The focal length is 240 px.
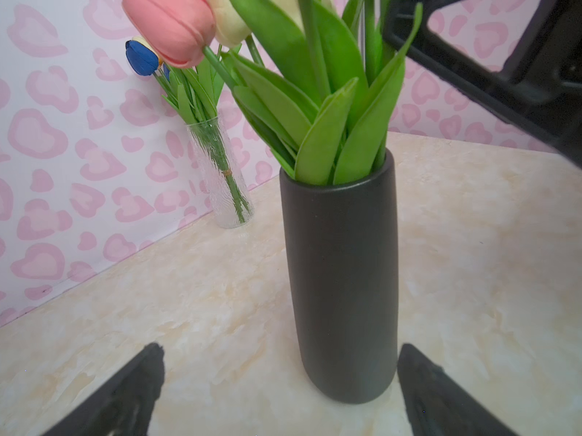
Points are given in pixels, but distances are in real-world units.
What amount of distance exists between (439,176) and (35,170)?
2.421ft

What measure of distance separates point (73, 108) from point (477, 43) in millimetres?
818

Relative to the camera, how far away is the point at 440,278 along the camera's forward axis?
0.327m

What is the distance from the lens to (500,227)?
37.6cm

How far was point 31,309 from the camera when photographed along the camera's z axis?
437 millimetres

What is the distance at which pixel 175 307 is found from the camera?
36.1 centimetres

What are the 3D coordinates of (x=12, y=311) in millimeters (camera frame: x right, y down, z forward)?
(-515, 161, 421)

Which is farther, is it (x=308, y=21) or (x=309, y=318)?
(x=309, y=318)

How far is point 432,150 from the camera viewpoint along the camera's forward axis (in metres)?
0.603

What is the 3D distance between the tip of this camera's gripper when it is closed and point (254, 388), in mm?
205

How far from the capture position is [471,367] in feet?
0.802

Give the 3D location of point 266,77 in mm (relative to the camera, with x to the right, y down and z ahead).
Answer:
(-11, -60, 110)

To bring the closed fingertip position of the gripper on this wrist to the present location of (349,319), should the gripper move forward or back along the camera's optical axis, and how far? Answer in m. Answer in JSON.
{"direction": "forward", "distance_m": 0.076}

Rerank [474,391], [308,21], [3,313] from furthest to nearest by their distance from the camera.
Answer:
[3,313] → [474,391] → [308,21]

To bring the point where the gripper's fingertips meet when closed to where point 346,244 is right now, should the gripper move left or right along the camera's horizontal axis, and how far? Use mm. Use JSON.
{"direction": "right", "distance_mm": 38}

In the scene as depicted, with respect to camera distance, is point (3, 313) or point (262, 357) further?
point (3, 313)

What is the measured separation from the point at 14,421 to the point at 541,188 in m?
0.804

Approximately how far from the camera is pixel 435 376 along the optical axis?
0.077 m

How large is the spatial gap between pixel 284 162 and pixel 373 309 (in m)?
0.110

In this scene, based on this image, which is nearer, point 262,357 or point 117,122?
point 262,357

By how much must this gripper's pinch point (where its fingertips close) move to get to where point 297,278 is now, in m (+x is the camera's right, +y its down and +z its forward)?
(0.010, -0.011, 0.078)

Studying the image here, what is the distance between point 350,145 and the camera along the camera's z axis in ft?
0.382

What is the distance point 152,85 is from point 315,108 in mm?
471

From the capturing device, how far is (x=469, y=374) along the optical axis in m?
0.240

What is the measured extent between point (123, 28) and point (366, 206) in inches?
20.36

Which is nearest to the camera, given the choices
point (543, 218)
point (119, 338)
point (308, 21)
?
point (308, 21)

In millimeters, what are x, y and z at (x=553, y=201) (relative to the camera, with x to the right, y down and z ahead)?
(403, -24, 400)
